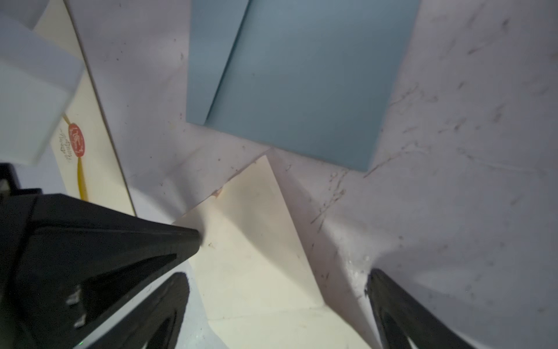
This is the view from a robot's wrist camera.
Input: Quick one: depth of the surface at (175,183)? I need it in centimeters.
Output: 14.6
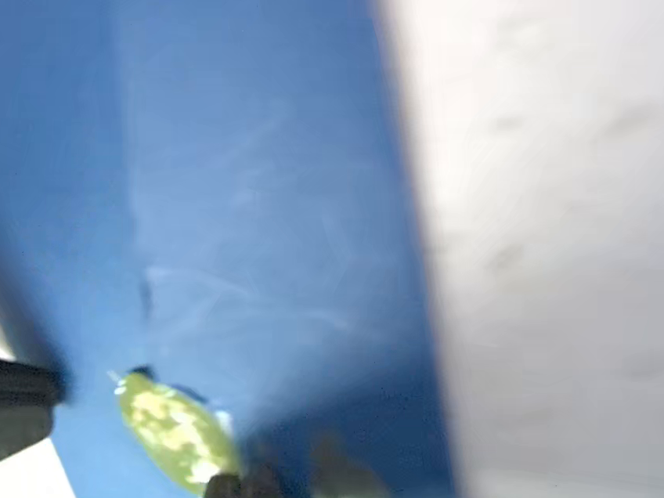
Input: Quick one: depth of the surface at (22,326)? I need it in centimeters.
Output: 12.0
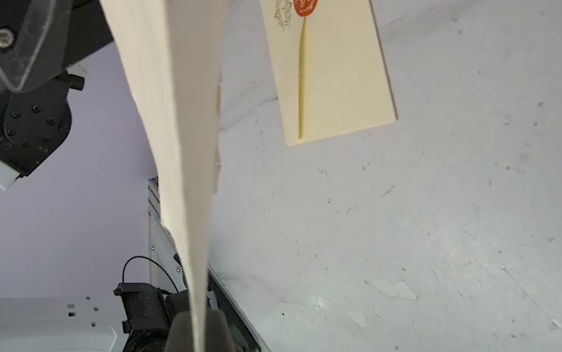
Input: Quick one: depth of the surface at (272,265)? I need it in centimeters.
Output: 40.5
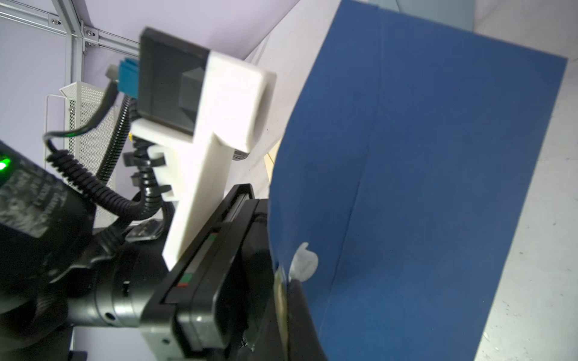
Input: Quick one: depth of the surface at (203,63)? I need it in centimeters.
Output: 7.0
